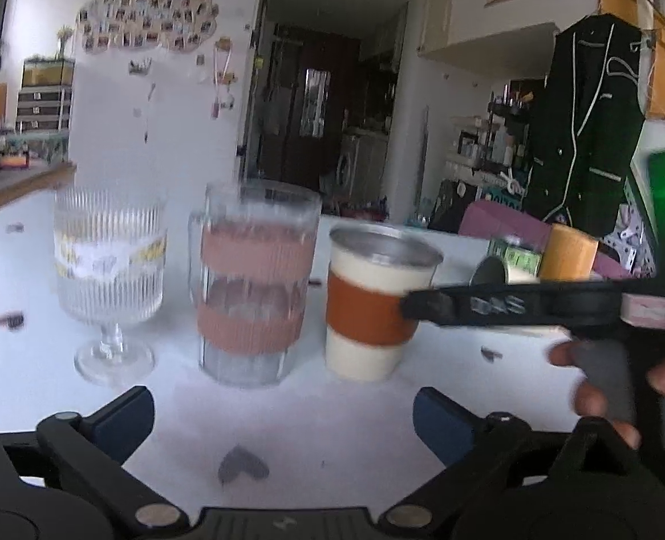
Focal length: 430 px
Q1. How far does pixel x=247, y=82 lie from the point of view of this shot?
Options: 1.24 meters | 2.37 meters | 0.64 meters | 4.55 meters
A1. 2.37 meters

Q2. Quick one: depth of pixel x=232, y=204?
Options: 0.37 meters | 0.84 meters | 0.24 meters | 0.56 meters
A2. 0.24 meters

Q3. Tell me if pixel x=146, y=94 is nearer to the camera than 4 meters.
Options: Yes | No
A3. Yes

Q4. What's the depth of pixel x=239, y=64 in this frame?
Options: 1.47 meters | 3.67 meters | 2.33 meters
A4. 2.33 meters

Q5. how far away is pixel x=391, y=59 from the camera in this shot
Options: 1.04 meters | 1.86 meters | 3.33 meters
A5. 3.33 meters

